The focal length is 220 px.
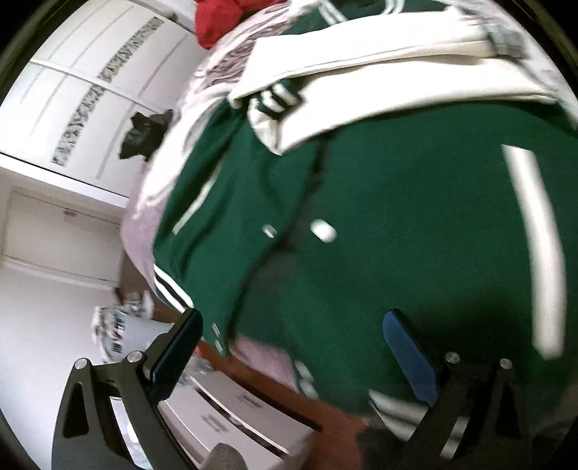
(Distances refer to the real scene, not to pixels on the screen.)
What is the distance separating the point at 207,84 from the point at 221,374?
3.556 feet

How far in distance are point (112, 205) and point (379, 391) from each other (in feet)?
5.616

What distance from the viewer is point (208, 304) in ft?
0.733

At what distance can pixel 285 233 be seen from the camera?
211 mm

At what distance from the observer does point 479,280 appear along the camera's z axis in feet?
0.321

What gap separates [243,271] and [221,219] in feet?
0.291

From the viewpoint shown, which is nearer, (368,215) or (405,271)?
(405,271)

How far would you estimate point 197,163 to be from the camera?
1.044 feet

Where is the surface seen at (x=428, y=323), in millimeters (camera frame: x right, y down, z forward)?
(87, 49, 113)

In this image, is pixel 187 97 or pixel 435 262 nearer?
pixel 435 262

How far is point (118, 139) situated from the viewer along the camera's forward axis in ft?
3.486

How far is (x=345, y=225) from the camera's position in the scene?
0.167 meters

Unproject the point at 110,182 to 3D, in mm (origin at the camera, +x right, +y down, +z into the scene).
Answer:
(-1244, -423, 1102)

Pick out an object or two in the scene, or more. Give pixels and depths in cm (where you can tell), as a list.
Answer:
- bag (119, 332): 81.6 cm
- varsity jacket (415, 223): 13.1 cm
- wooden floor (274, 383)
- white boxes (231, 409): 56.2 cm

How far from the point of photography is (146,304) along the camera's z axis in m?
1.455

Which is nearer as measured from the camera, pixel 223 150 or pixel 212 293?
pixel 212 293

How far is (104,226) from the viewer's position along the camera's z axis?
2.035 m

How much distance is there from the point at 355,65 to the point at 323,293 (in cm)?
26.7
